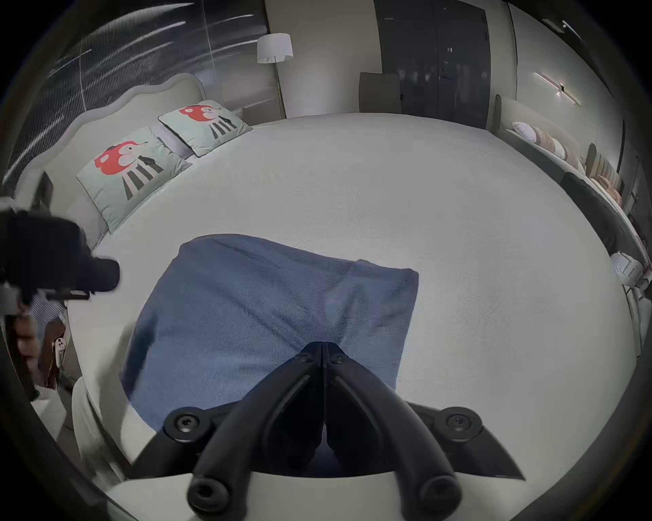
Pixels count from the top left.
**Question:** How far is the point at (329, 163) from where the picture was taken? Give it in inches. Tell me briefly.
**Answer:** The distance between the lens and the point at (329, 163) is 13.7 inches.

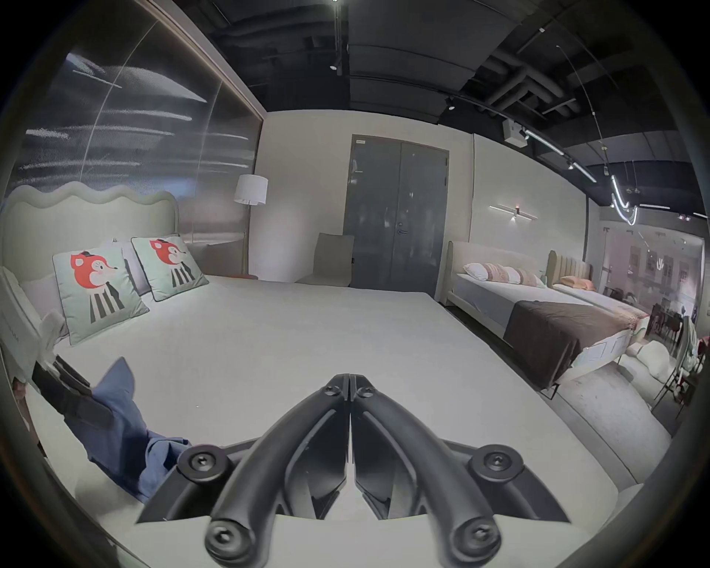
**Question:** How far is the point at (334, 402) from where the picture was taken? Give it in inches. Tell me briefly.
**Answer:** The distance between the lens and the point at (334, 402) is 3.3 inches.

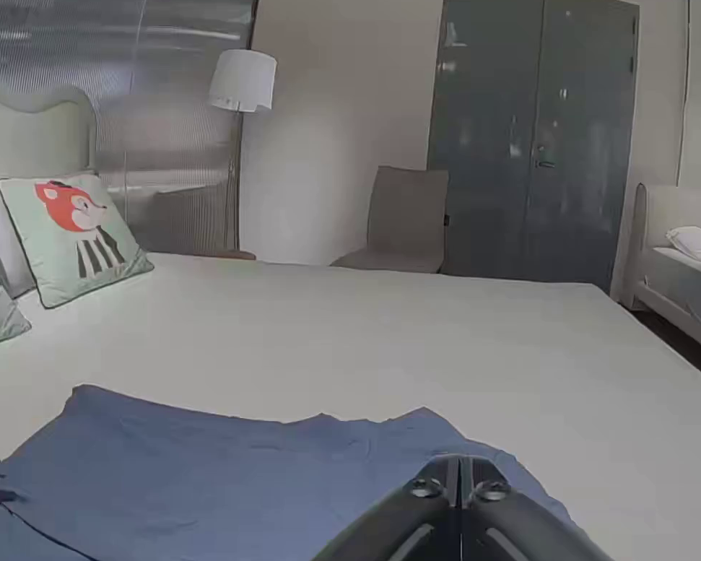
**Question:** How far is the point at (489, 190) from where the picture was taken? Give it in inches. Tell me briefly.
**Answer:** The distance between the lens and the point at (489, 190) is 104.2 inches.

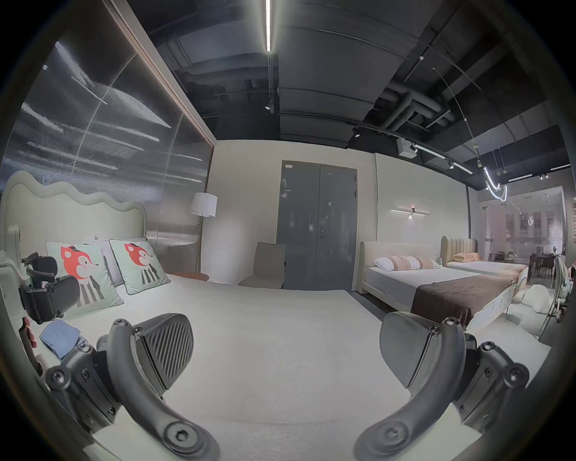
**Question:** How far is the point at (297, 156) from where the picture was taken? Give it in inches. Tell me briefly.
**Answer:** The distance between the lens and the point at (297, 156) is 117.8 inches.

